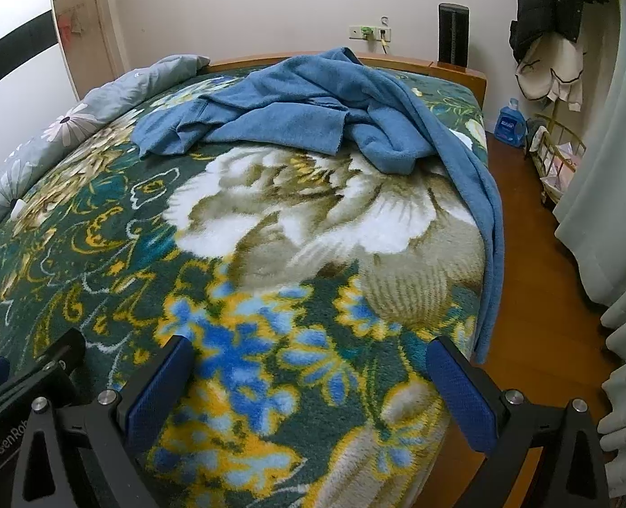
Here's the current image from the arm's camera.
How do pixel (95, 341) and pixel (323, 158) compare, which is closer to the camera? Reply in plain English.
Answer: Pixel (95, 341) is in front.
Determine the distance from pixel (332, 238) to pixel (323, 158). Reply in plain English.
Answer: I'd say 9.7 cm.
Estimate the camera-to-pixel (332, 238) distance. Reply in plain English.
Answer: The camera is 16.5 cm from pixel (332, 238).
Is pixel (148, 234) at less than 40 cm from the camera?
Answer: Yes.
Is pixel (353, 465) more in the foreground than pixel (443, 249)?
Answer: Yes.
